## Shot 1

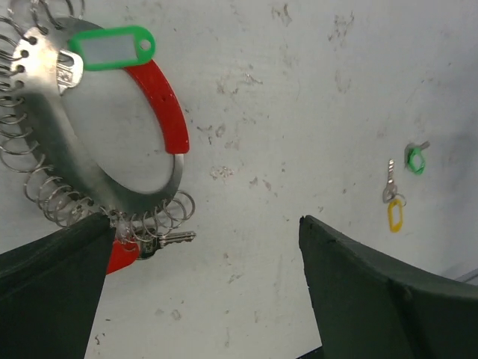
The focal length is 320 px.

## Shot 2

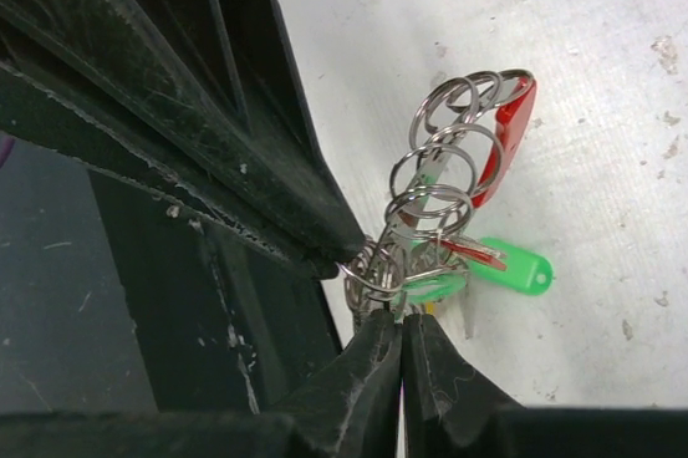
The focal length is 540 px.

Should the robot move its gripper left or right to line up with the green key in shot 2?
right
